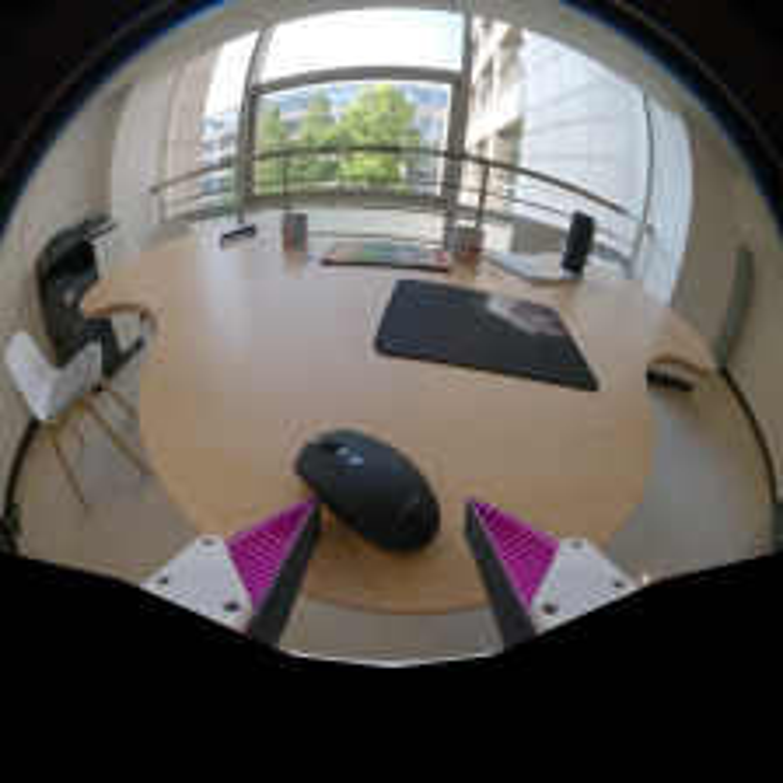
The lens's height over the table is 19 centimetres.
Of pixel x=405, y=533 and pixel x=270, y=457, pixel x=270, y=457 is lower.
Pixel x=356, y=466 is 4 centimetres above the table.
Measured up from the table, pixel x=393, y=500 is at 3 centimetres.
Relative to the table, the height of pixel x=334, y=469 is 3 centimetres.
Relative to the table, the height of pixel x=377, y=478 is 4 centimetres.
